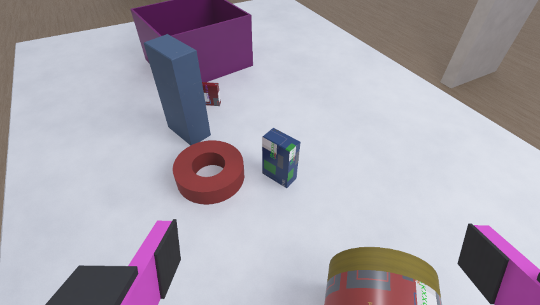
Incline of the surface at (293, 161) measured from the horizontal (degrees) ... 90
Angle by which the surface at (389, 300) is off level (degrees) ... 9
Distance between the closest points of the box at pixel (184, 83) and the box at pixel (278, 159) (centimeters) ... 8.3
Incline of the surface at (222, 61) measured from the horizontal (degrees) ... 90
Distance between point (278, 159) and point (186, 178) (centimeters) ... 8.7
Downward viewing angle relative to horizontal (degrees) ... 45
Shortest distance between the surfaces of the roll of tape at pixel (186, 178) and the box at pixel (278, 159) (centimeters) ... 1.8
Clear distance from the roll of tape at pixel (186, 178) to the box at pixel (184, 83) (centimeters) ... 1.7
